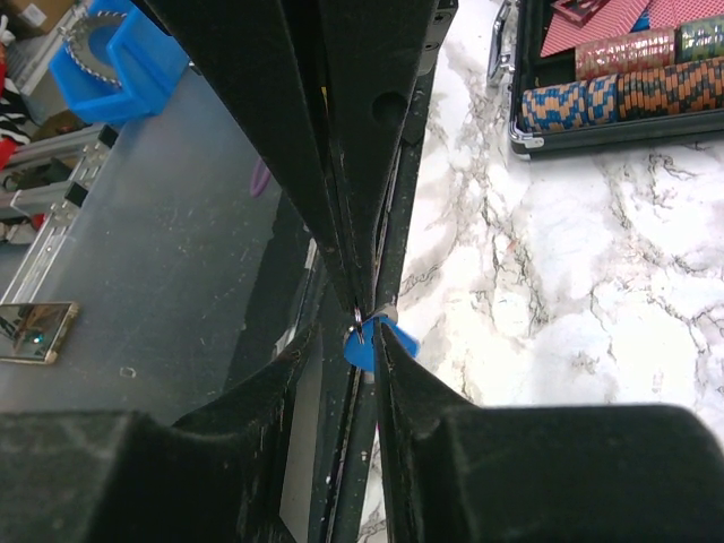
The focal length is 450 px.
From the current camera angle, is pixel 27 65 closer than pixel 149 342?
No

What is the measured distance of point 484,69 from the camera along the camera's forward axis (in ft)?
1.504

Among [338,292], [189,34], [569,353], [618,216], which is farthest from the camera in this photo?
[618,216]

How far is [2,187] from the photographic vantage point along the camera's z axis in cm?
81.0

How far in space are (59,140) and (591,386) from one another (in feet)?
2.877

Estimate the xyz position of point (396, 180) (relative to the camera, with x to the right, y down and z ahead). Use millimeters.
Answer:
(31, -92, 436)

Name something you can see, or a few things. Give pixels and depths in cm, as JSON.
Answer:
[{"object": "blue key", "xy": [364, 352], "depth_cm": 16.7}]

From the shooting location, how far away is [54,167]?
2.439 ft

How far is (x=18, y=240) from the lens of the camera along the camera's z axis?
28.40 inches

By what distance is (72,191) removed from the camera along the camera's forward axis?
667 mm

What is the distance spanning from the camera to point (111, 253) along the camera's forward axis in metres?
0.579

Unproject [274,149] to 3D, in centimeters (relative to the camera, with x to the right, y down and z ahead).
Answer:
(-2.1, -2.8, 10.1)

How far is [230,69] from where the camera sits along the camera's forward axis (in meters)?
0.081

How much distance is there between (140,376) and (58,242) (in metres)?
0.337

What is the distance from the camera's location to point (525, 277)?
337 millimetres

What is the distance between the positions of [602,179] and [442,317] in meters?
0.167

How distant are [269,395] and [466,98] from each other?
43.1cm

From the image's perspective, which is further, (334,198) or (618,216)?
(618,216)
